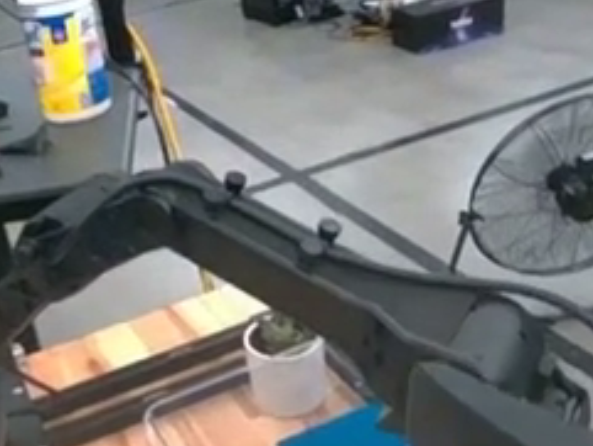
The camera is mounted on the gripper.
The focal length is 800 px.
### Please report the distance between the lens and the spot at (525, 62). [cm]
About 433.0 centimetres from the camera.

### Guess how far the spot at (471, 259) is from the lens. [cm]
I'd estimate 258.6 centimetres.

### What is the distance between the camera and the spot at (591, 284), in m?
About 2.481 metres.

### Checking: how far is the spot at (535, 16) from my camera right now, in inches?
I'd say 197.8 inches.

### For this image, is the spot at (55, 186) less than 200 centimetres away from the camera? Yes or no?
Yes.

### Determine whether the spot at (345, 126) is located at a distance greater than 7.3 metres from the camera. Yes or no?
No.

